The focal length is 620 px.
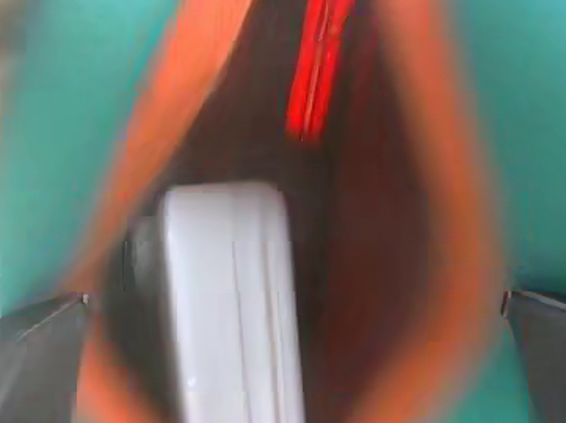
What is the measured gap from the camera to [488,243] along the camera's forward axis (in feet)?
0.326

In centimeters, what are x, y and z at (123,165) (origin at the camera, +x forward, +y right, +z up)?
(10.0, -2.6, 0.7)

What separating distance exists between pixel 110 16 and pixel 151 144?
0.067 feet

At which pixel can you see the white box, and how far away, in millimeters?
(231, 343), 127 millimeters

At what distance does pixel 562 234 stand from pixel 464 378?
0.092ft

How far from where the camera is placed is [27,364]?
0.236 ft

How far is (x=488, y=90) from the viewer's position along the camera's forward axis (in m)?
0.095

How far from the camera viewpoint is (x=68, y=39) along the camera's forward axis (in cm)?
9.3

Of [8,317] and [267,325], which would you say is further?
[267,325]

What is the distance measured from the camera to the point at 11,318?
0.084 meters

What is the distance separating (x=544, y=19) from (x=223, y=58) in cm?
4.6

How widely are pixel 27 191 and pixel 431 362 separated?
0.072m

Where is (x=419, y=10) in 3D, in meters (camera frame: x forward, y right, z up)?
(0.096, 0.020, 0.029)

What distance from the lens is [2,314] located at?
0.091 metres

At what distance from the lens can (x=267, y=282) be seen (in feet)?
0.409

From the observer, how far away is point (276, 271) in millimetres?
127
